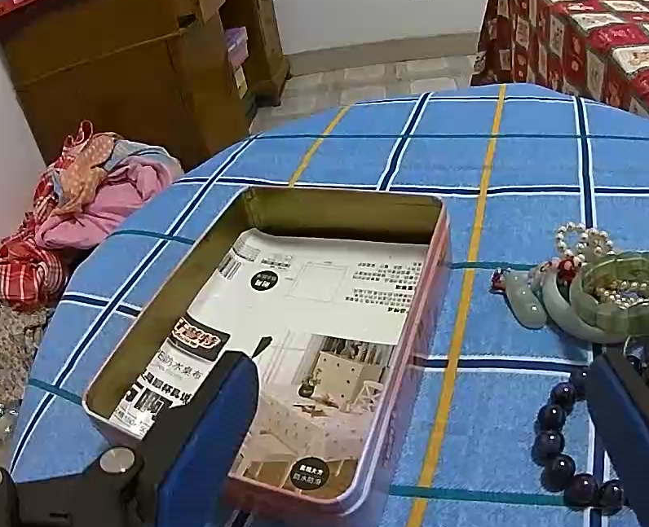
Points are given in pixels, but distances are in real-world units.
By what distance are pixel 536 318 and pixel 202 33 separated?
1.239m

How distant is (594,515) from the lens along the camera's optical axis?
0.174 meters

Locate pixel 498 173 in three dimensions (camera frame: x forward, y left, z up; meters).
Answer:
(0.369, -0.134, 0.069)

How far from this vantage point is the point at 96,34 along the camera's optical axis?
43.17 inches

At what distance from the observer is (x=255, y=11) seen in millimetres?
1796

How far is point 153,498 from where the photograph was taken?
71 mm

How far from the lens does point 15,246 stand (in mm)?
1108

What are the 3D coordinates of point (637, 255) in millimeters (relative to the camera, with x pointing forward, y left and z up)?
(236, -170, 2)

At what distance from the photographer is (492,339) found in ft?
0.867

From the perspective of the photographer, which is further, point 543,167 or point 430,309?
point 543,167

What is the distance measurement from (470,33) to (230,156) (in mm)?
2061

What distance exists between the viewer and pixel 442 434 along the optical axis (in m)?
0.229

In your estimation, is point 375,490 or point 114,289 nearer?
point 375,490

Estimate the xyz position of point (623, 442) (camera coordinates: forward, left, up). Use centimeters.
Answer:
(7.8, -5.4, -3.5)

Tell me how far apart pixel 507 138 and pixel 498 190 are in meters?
0.074

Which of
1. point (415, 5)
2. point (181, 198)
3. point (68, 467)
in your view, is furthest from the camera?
point (415, 5)

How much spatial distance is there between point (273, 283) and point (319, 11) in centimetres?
213.6

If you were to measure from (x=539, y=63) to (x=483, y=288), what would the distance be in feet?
2.944

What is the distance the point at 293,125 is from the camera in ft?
1.617

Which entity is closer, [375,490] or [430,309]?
[375,490]

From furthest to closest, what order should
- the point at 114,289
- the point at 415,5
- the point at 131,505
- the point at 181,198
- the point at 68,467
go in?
1. the point at 415,5
2. the point at 181,198
3. the point at 114,289
4. the point at 68,467
5. the point at 131,505

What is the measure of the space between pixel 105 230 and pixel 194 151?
0.341 meters

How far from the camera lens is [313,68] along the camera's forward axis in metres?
2.298
